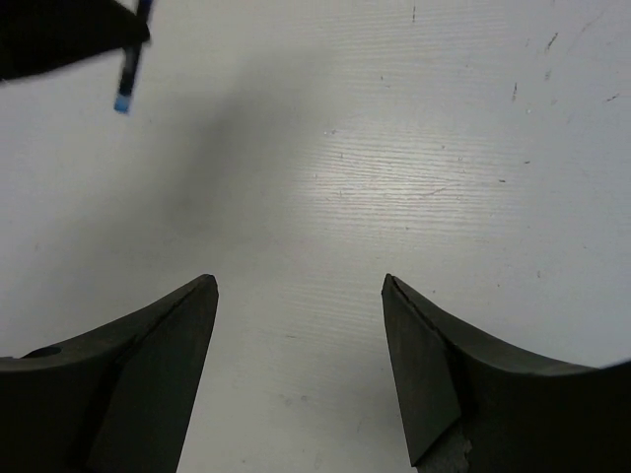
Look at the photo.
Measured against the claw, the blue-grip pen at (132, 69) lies left.
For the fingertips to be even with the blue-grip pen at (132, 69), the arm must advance 0.15 m.
